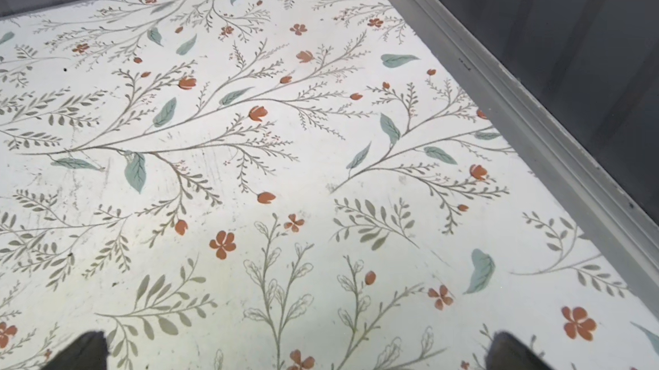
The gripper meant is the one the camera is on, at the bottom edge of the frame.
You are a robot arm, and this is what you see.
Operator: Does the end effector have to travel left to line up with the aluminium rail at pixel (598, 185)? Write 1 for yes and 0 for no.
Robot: 0
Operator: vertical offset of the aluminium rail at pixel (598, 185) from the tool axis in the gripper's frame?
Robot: 72 mm down
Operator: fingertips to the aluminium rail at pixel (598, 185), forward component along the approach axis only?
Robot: 172 mm
